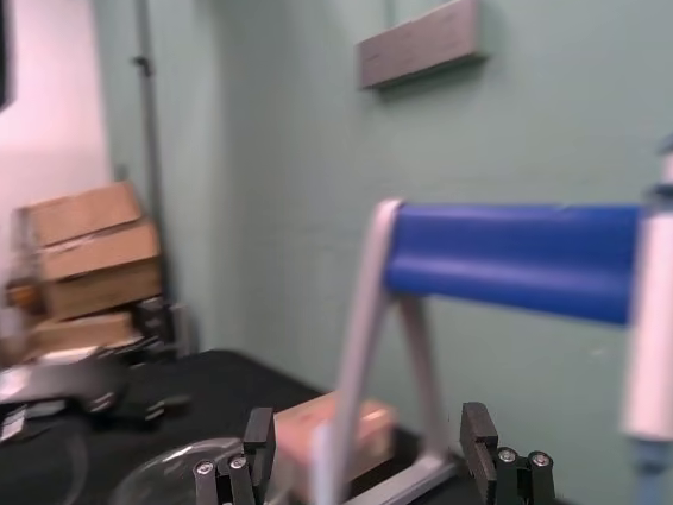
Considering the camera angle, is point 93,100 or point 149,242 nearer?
point 149,242

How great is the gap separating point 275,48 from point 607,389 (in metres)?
1.02

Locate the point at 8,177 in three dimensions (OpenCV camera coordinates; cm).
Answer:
(-157.8, -36.1, 225.0)

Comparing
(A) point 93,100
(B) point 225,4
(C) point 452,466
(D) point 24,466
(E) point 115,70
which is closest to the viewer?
(C) point 452,466

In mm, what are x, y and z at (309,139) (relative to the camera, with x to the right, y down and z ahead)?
(-62, -264, 1098)

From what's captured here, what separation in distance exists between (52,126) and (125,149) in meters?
0.44

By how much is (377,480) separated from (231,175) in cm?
113.0

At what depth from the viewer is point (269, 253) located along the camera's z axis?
4.263 feet

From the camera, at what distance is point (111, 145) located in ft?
7.92

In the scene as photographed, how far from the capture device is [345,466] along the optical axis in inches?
14.07

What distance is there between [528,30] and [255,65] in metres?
0.78

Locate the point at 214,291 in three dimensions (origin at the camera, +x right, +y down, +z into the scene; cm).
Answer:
(-42.1, 13.6, 162.0)

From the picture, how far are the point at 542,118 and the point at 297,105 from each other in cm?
61.8

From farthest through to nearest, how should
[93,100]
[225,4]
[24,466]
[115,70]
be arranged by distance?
[93,100], [115,70], [225,4], [24,466]

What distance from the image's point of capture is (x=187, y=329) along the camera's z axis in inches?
68.24

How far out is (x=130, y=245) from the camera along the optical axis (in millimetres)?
1746

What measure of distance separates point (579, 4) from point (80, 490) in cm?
81.4

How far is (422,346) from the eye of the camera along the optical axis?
0.42m

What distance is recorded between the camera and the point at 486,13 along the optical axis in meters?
0.71

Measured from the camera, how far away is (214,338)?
5.465 ft

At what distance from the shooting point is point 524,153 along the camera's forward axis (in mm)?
694

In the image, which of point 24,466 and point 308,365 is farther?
point 308,365

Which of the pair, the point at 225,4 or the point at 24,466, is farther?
the point at 225,4
